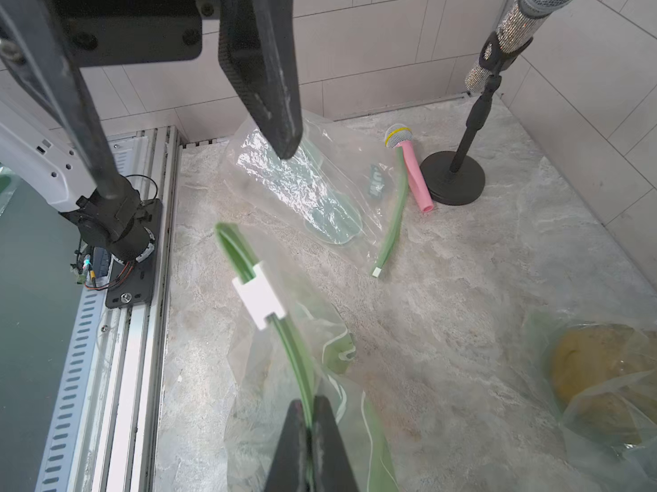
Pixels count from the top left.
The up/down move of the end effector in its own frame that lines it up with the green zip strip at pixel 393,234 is 5 inches down.
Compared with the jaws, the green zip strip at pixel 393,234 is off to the right.
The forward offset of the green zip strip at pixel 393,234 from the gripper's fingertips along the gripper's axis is 16 inches.
